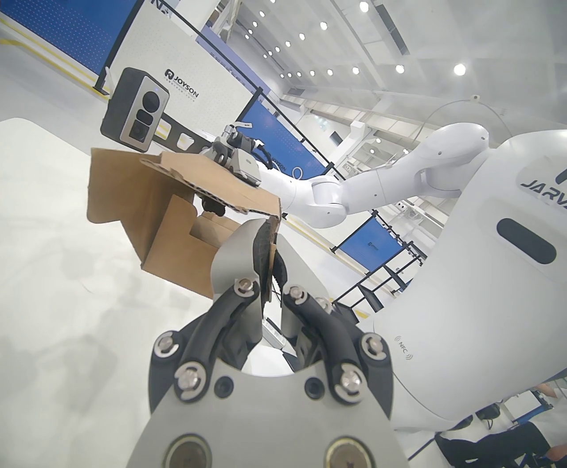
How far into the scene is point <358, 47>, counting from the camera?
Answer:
That's 4.292 m.
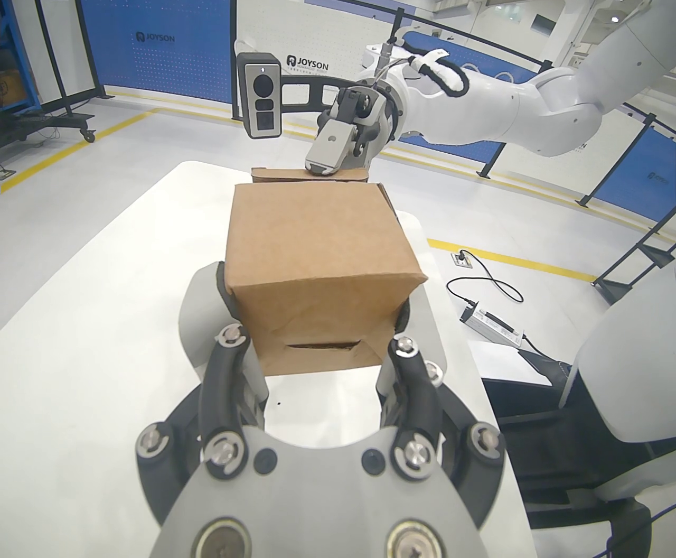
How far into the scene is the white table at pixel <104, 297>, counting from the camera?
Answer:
That's 0.309 m.
